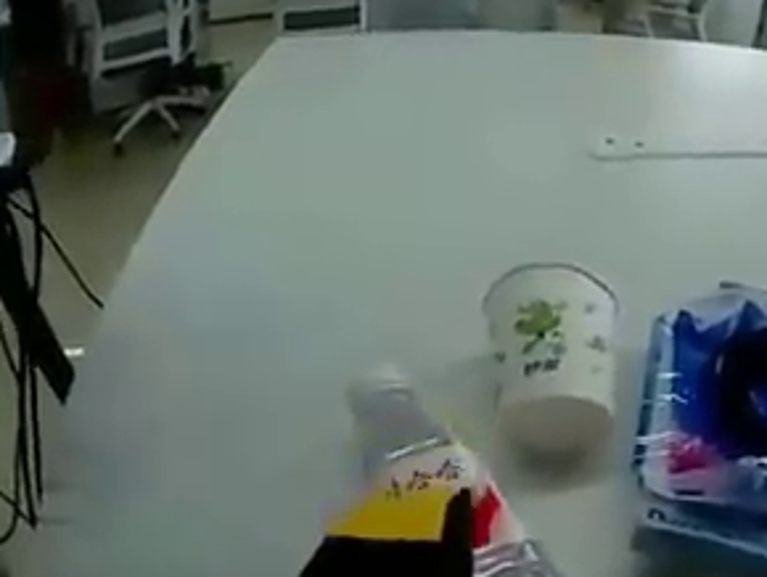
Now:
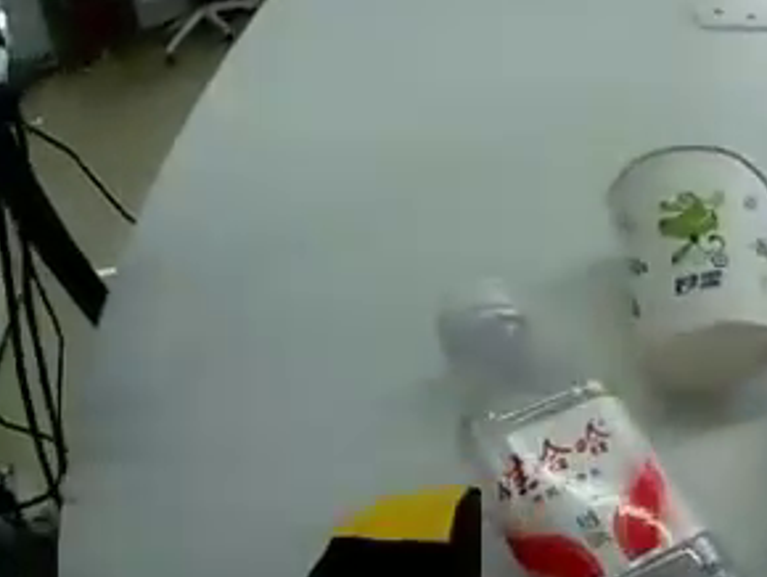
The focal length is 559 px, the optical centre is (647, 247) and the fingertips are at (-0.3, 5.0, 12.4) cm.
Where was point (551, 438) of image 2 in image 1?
[418, 469]
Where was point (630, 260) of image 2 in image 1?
[496, 353]
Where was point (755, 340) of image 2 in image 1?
[586, 412]
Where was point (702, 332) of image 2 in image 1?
[540, 404]
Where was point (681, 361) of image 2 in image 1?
[530, 428]
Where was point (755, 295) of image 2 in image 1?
[586, 377]
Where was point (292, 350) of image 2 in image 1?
[233, 413]
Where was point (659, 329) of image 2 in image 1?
[511, 403]
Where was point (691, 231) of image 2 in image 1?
[539, 329]
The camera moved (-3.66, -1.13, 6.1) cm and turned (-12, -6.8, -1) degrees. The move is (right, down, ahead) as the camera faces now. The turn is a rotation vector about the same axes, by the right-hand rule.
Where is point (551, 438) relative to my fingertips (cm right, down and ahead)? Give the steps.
Same point in image 1: (418, 469)
Lens distortion: too large to triangulate
Depth ≈ 14.3 cm
Right of the camera ≈ -2.6 cm
Down from the camera ≈ 5.1 cm
Offset = (right, down, depth) − fingertips = (-2.6, 5.1, 14.3) − (-0.3, 5.0, 12.4) = (-2.3, 0.1, 1.9) cm
Between the fingers? no
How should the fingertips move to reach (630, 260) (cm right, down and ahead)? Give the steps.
Same point in image 1: (496, 353)
Lens distortion: too large to triangulate
Depth ≈ 21.1 cm
Right of the camera = (x − centre x) × depth ÷ focal length = (630 − 647) × 21.1 ÷ 559 = -0.6 cm
Down from the camera = (y − centre y) × depth ÷ focal length = (260 − 247) × 21.1 ÷ 559 = 0.5 cm
Offset = (right, down, depth) − fingertips = (-0.6, 0.5, 21.1) − (-0.3, 5.0, 12.4) = (-0.3, -4.5, 8.7) cm
Between the fingers? no
